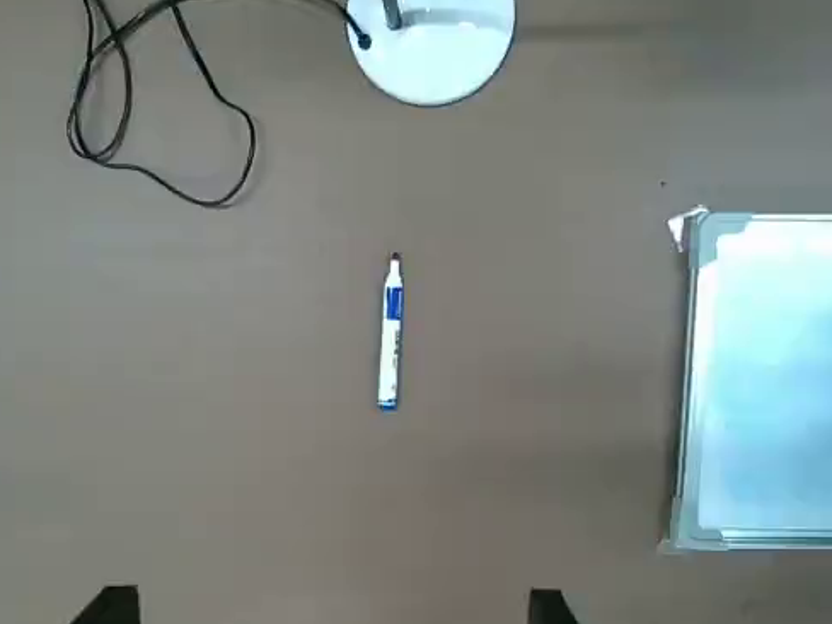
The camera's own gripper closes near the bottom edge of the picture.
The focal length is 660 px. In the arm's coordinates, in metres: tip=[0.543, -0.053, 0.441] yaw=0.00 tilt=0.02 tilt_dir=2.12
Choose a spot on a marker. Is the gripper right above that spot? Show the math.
Marker: at (394, 285)
Going straight down, the gripper lands at: (377, 388)
Gap right in the image ≈ 0.015 m
Gap up in the image ≈ 0.091 m
Image right, in the arm's axes = (cos(yaw), sin(yaw)) = (cos(0.00), sin(0.00)) = (1.000, 0.000)
Image up, in the arm's axes = (-sin(yaw), cos(yaw)) = (0.000, 1.000)
Move = gap right × image right + gap up × image up = 0.015 × (1.000, 0.000) + 0.091 × (0.000, 1.000) = (0.015, 0.091) m
New position = tip + move = (0.543, -0.053) + (0.015, 0.091) = (0.558, 0.038) m
Length of the move = √(0.015² + 0.091²) = 0.092 m
Lined up (within 0.02 m)? 0.092 ≥ 0.02, so no
